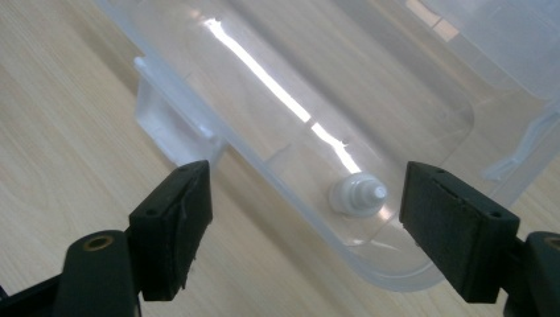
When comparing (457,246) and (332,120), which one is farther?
(332,120)

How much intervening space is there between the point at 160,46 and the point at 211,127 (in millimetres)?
156

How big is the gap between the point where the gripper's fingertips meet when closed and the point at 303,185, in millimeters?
131

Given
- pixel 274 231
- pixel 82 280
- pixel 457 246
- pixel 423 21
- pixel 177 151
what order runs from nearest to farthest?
pixel 82 280 → pixel 457 246 → pixel 177 151 → pixel 274 231 → pixel 423 21

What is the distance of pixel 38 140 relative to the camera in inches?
9.87

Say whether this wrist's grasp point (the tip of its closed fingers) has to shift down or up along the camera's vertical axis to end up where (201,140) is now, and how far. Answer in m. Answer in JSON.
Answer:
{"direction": "up", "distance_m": 0.019}

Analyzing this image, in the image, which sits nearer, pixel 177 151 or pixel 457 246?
pixel 457 246

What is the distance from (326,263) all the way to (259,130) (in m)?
0.125

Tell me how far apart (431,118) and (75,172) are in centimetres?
31.1

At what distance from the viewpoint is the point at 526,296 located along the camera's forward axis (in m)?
0.062

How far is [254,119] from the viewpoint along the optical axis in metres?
0.249

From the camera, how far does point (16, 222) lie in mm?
242

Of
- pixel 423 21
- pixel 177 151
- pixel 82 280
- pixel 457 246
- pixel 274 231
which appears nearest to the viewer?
pixel 82 280

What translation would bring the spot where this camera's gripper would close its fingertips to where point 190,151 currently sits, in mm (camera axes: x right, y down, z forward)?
(-66, -14, 75)

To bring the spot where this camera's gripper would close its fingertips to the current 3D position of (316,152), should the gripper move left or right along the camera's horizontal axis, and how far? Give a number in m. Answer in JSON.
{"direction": "right", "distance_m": 0.023}

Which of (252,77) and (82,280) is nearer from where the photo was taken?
(82,280)

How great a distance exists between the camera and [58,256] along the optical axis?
237mm

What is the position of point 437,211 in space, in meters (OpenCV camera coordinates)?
(0.046, 0.015, 0.082)

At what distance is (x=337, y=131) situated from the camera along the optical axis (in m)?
0.247

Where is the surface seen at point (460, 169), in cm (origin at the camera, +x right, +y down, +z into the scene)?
(15.5, 0.9, 24.3)

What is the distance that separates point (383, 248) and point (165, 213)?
212mm

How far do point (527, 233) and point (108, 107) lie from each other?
37.5 cm

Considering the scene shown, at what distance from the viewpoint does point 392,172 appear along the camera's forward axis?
243 millimetres

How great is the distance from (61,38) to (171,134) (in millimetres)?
174

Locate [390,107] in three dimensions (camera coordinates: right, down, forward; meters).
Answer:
(0.097, -0.045, 0.249)

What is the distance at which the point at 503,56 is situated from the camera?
25.4 cm

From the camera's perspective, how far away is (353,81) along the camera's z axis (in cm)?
25.2
